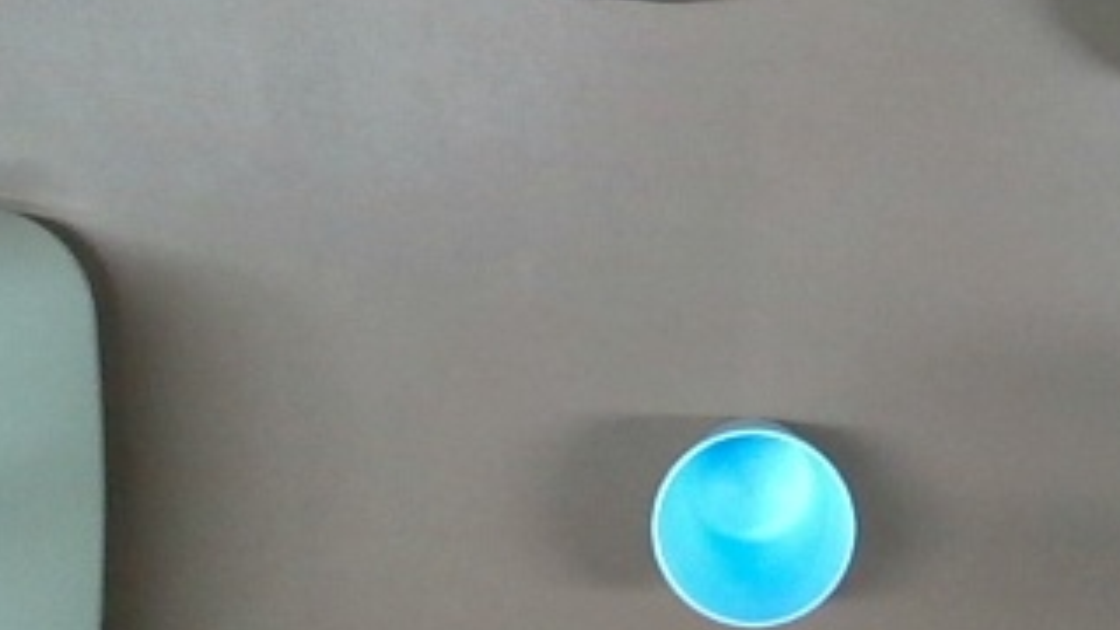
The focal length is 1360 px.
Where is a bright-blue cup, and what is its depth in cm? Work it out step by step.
Pixel: (750, 512)
Edge pixels: (683, 599), (824, 458)
Size in pixels = sqrt((824 - 683)^2 + (599 - 458)^2) = 199 px
True size ≈ 8.2 cm
Depth = focal length * true size / size in pixels = 1360 * 8.2 / 199 = 56.0 cm
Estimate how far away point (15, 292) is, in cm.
51.5
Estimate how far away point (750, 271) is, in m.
0.590
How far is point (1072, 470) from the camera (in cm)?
60.0
